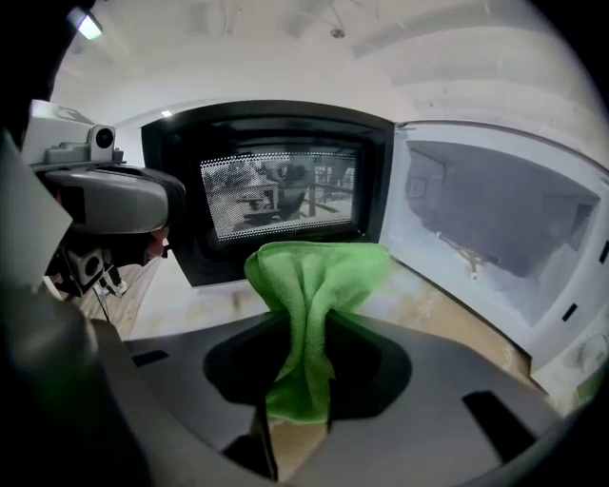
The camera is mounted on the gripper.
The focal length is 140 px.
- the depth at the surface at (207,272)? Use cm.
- Approximately 19.2cm
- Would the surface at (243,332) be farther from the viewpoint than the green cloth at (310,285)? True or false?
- False
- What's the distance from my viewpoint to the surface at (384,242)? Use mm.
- Approximately 264mm
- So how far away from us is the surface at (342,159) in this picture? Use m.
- Approximately 0.192m
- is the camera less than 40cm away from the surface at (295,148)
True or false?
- True
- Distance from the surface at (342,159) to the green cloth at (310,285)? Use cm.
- Approximately 18.4cm
